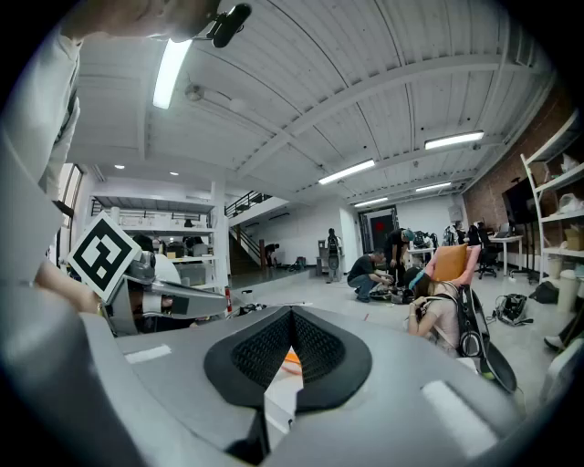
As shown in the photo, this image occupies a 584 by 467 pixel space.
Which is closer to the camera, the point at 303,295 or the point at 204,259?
the point at 204,259

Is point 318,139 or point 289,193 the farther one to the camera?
point 289,193

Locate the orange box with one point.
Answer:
(289, 361)

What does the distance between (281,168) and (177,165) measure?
2.085 meters

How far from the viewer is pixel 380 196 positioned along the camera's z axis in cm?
424.0

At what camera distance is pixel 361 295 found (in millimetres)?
2128

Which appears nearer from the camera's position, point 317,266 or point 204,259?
point 204,259

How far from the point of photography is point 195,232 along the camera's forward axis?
1776 millimetres

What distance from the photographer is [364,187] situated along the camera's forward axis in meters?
4.069

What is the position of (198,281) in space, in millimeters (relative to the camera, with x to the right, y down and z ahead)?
(-1312, 614, 1676)

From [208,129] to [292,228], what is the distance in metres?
4.469

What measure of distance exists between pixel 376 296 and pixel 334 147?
2769 millimetres

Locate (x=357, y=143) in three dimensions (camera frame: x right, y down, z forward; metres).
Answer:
(1.203, -1.733, 2.104)

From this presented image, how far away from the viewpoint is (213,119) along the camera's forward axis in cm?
141.0

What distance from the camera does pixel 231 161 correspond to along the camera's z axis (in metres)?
2.404

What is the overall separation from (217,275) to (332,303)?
80.29 inches

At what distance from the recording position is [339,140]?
6.694ft

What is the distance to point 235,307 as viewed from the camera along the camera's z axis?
2.228 meters
